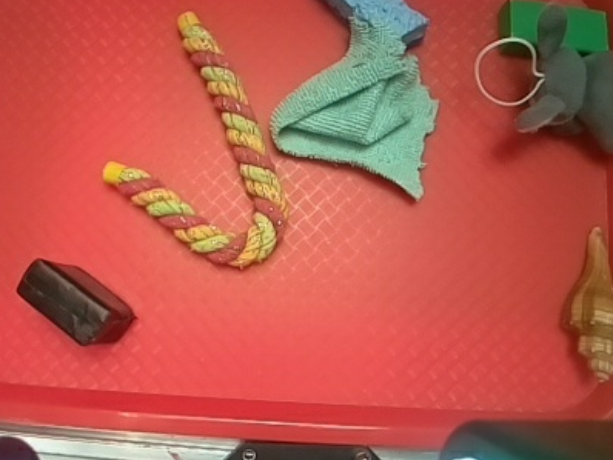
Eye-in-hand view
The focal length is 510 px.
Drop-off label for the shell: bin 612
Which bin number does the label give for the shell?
Bin 612.
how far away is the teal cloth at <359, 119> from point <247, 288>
roughly 5 in
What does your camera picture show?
It shows a red tray holding an assortment of small items, including a twisted striped rope, a cloth, a black block-like object and a shell.
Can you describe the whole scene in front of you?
I'm looking down at a red tray with a textured surface and several objects spread around it. A bent, multicoloured twisted rope lies near a crumpled teal cloth, with a black block-like object at the lower left. On the right are a green block, a grey toy animal with a thin pale tail-like loop, and a brownish spiral shell.
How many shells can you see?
I can see one shell.
